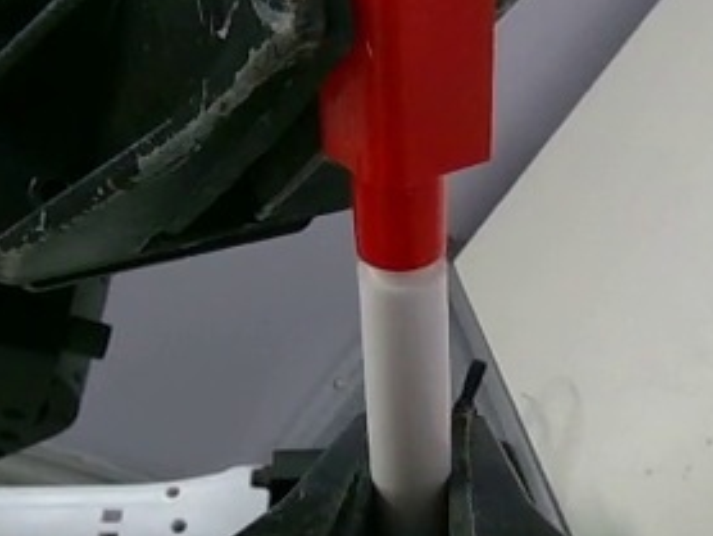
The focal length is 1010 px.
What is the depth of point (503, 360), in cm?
61.4
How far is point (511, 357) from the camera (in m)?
0.608
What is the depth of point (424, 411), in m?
0.106
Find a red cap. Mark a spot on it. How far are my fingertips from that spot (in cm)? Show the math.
Where the fingertips would meet: at (420, 438), depth ≈ 14.9 cm
Red cap: at (411, 98), depth ≈ 8.6 cm
Ahead = object depth - fingertip depth = 8.6 - 14.9 = -6.3 cm
Right of the fingertips ≈ 0.2 cm
Down from the fingertips ≈ -3.7 cm
Straight-line distance = sqrt(ahead^2 + right^2 + down^2) = sqrt((-6.3)^2 + 0.2^2 + (-3.7)^2) = 7.3 cm
